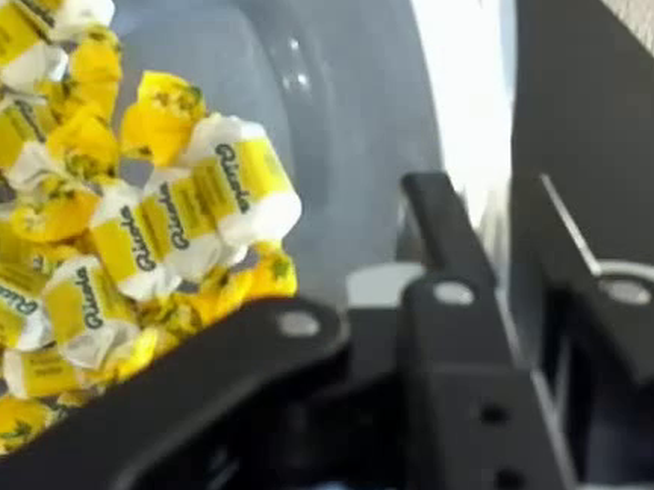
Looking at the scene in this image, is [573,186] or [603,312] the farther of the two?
[573,186]

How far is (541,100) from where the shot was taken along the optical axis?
42.0 centimetres

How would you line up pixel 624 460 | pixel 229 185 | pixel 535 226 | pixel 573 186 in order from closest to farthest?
pixel 624 460 < pixel 535 226 < pixel 229 185 < pixel 573 186

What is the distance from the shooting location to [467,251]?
14.3 centimetres

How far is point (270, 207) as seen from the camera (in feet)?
0.67

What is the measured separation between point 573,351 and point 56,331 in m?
0.12

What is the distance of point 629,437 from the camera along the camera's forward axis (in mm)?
115

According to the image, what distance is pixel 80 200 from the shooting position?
0.21 m

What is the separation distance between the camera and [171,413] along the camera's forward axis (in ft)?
0.35

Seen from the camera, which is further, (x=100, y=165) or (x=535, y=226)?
(x=100, y=165)

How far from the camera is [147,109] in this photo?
209mm

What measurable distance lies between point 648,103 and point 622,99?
1.2cm

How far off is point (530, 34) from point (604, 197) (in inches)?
2.68

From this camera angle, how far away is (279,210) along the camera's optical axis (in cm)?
20.6

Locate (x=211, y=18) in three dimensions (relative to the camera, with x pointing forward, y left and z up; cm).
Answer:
(21.9, 2.3, 4.5)

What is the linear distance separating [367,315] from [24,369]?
0.346 feet

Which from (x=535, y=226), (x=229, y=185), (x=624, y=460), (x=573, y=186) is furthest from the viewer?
(x=573, y=186)

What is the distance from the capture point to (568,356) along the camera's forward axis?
135mm

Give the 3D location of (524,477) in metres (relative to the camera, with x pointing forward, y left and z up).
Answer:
(0.092, -0.016, -0.019)

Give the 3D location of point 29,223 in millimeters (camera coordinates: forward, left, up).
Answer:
(212, 57, 4)

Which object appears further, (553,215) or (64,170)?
(64,170)

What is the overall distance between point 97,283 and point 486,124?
0.296 ft

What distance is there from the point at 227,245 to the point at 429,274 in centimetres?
8.1
